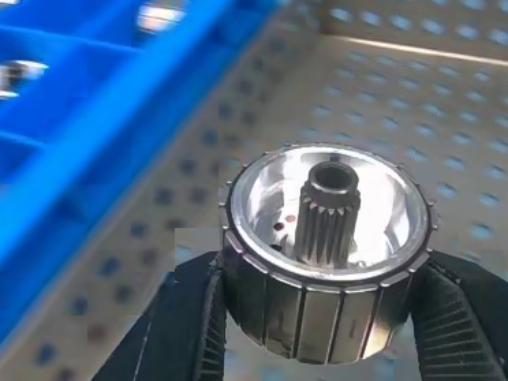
Give your best guess for how wide the metal roller is. Roughly is fine. Write numbers in words.
=> Thirty-one millimetres.
How far off is the metal roller from whoever took this picture? Roughly is fine. Write numbers in words.
=> Eighty-six millimetres.
